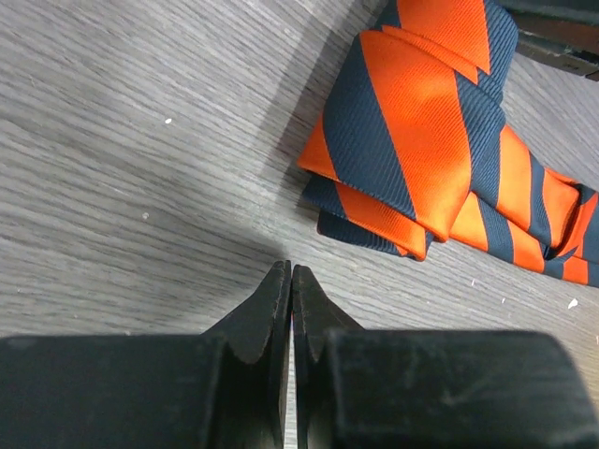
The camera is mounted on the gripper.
Query: What's the distance from my viewpoint to the surface at (284, 44) in inches? No need to be exact. Number only.
Result: 5
Query: What distance is the surface at (446, 149) from the camera at in inches? No need to be exact. Number only.
Result: 5
Query: Taking the surface at (591, 21) as the closer one, how much farther is the surface at (138, 298) in inches? No need to be exact. Number only.
Result: 1
Query: Would you say the surface at (540, 302) lies more than 20 in from where the camera is?
Result: no
